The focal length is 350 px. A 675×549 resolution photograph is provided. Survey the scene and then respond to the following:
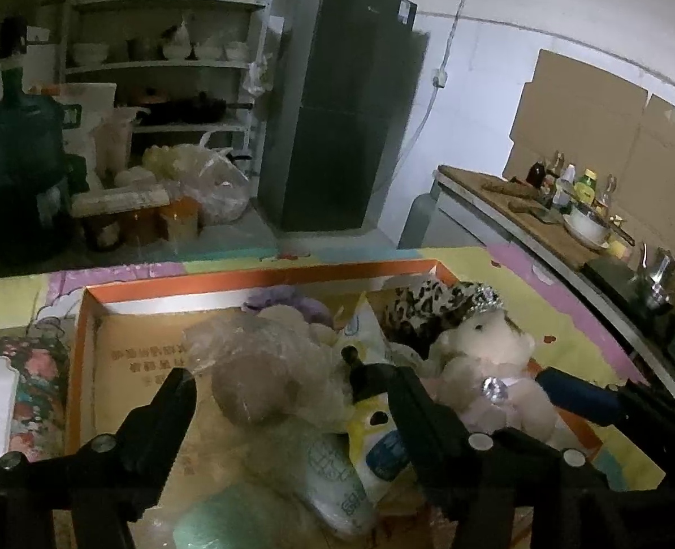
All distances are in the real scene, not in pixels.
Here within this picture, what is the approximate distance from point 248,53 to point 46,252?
4.643ft

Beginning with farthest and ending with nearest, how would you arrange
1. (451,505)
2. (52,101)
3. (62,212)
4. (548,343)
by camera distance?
(62,212)
(52,101)
(548,343)
(451,505)

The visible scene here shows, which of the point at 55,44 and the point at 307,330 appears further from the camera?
the point at 55,44

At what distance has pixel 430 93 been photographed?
176.8cm

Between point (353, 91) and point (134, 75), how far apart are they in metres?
1.182

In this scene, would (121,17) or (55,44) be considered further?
(121,17)

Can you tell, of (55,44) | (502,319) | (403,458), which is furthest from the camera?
(55,44)

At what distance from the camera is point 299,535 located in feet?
0.425

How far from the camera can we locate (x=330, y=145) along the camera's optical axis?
180.3cm

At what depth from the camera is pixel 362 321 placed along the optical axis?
184 millimetres

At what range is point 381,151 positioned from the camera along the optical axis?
2022mm

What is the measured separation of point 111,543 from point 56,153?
2.852ft

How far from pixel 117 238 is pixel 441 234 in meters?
1.025

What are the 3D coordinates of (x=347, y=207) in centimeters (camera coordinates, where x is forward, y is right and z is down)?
(215.2, 7.0, -41.9)

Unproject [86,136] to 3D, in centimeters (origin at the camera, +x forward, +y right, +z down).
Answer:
(81.5, -77.4, -44.8)

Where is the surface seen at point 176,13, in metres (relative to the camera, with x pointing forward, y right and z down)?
(1.309, -0.798, -1.407)

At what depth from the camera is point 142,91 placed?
56.26 inches

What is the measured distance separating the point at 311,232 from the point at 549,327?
185.1 centimetres

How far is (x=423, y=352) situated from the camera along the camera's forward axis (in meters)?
0.229

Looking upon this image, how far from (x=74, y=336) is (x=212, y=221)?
0.789 m

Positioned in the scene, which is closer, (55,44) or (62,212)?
(62,212)

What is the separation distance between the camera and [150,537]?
106mm

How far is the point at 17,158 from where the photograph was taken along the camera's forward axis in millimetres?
482
